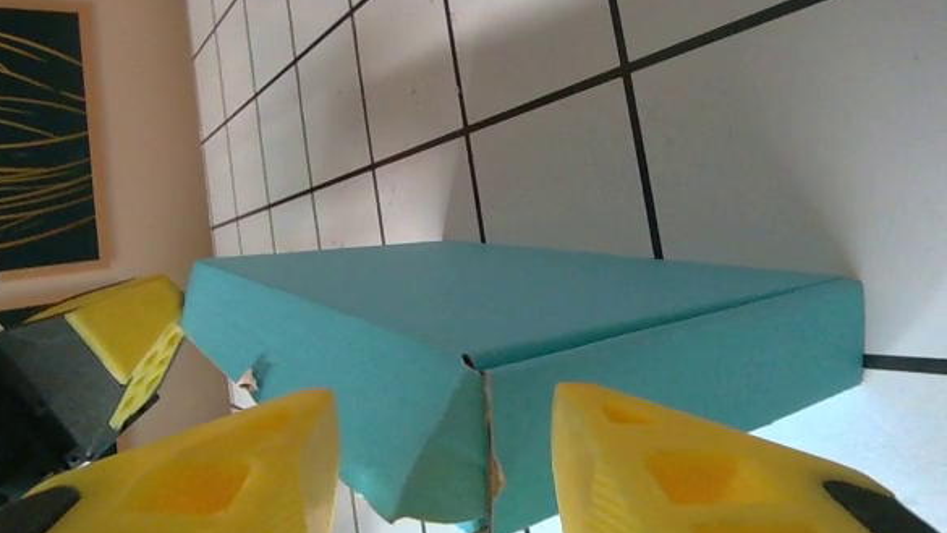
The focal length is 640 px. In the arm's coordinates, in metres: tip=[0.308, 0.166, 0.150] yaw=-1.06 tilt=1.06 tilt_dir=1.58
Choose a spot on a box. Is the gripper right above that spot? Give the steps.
Box: pixel (526, 323)
Spot straight below the gripper: (882, 298)
Gap right in the image ≈ -0.023 m
Gap up in the image ≈ 0.005 m, after correcting for the viewing angle (in raw pixels, the point is below the landing spot)
Image right, in the arm's axes = (cos(yaw), sin(yaw)) = (cos(-1.06), sin(-1.06)) = (0.489, -0.872)
Image up, in the arm's axes = (-sin(yaw), cos(yaw)) = (0.872, 0.489)
Move = gap right × image right + gap up × image up = -0.023 × (0.489, -0.872) + 0.005 × (0.872, 0.489) = (-0.007, 0.023) m
New position = tip + move = (0.308, 0.166) + (-0.007, 0.023) = (0.301, 0.189) m
Length of the move = √((-0.007)² + 0.023²) = 0.024 m
Lined up (within 0.02 m)? 0.024 ≥ 0.02, so no
